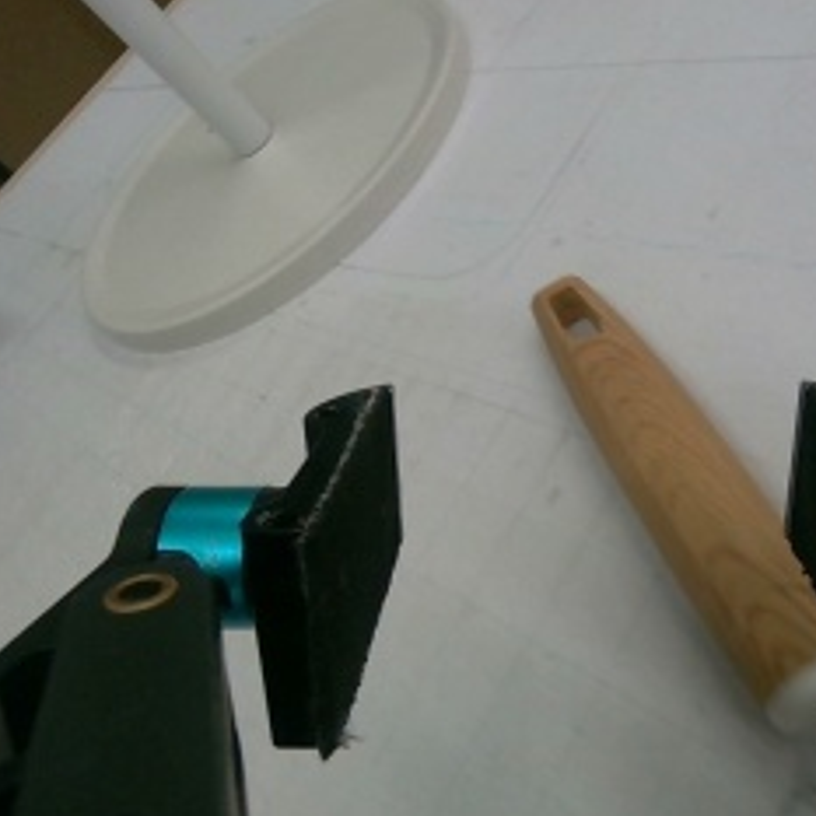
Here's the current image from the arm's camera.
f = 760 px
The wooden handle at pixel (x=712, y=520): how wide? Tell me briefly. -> For the wooden handle at pixel (x=712, y=520), the width is 2.2 centimeters.
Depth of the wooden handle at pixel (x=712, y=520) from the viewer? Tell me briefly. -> The wooden handle at pixel (x=712, y=520) lies at roughly 14.7 centimeters from the camera.
